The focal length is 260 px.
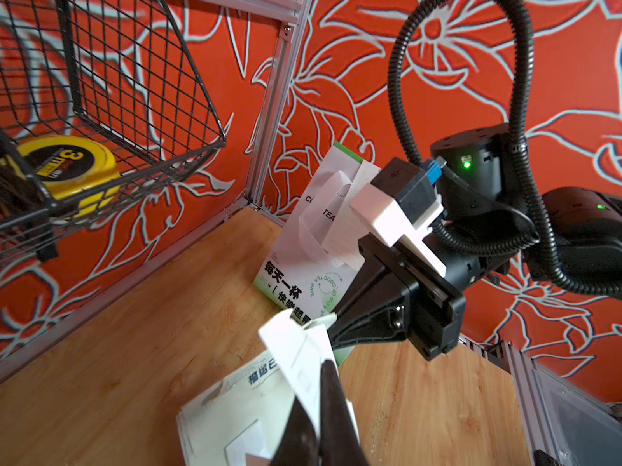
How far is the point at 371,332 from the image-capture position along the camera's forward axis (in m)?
0.23

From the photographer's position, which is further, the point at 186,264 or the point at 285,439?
the point at 186,264

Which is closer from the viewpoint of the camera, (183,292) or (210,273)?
(183,292)

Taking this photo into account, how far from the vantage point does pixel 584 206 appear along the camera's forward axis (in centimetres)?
20.6

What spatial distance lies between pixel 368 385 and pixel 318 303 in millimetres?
164

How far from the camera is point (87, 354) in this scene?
1.138ft

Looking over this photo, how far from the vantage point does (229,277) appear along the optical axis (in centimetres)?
49.6

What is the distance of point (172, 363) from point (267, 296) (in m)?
0.16

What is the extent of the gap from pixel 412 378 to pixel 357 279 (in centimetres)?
36.4

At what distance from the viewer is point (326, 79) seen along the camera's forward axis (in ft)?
1.72

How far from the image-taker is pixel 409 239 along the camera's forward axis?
0.17 metres

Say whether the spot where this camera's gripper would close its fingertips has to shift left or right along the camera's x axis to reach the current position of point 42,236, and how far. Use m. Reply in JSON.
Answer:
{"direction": "left", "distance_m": 0.153}

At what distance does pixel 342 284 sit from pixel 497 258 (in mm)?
212

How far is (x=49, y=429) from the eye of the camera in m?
0.29

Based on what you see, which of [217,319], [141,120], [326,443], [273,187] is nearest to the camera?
[326,443]

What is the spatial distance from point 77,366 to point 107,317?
0.06m

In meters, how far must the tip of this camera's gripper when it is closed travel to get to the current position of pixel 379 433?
0.40

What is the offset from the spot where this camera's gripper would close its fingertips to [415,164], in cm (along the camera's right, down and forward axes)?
(6.5, -8.9, 7.0)

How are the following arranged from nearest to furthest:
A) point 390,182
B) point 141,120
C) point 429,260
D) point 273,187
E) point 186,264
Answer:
point 390,182, point 429,260, point 141,120, point 186,264, point 273,187

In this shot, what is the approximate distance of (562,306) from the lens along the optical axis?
1.780 feet

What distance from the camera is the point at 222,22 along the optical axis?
366 mm

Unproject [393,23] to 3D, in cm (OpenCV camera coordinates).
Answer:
(14.4, -34.0, 43.8)

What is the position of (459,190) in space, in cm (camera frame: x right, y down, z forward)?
(12.4, -3.4, 21.4)

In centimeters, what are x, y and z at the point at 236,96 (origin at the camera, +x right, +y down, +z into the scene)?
(-13.5, -23.4, 47.4)

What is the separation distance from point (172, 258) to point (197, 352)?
18.8 centimetres

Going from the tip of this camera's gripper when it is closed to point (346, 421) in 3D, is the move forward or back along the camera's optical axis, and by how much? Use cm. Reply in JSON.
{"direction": "back", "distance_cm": 2.8}

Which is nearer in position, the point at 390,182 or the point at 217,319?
the point at 390,182
